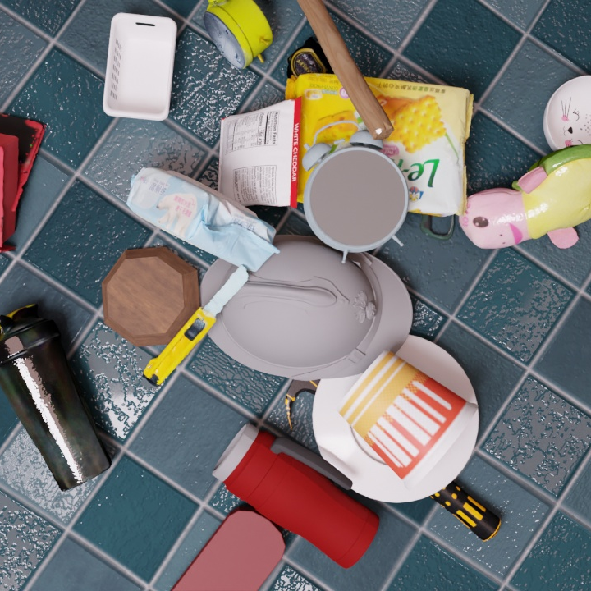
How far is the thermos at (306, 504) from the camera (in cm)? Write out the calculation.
Edges: (228, 445), (367, 550)
Real size across the line of sight ≈ 21.0 cm
Size in the image = sqrt((367 - 228)^2 + (550 - 445)^2) = 174 px
Focal length ≈ 750 px
Depth = focal length * real size / size in the image = 750 * 21.0 / 174 = 90.5 cm
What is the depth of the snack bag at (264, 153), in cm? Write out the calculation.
Edges: (285, 99), (285, 206)
Real size across the line of sight ≈ 13.1 cm
Size in the image = 206 - 99 = 107 px
Depth = focal length * real size / size in the image = 750 * 13.1 / 107 = 91.8 cm
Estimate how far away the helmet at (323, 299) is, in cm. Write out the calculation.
Edges: (209, 330), (410, 329)
Real size across the line of sight ≈ 24.0 cm
Size in the image = sqrt((410 - 209)^2 + (330 - 329)^2) = 201 px
Depth = focal length * real size / size in the image = 750 * 24.0 / 201 = 89.6 cm
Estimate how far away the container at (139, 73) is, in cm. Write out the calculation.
Edges: (145, 14), (135, 118)
Real size across the line of sight ≈ 13.1 cm
Size in the image = sqrt((145 - 135)^2 + (118 - 14)^2) = 104 px
Depth = focal length * real size / size in the image = 750 * 13.1 / 104 = 94.5 cm
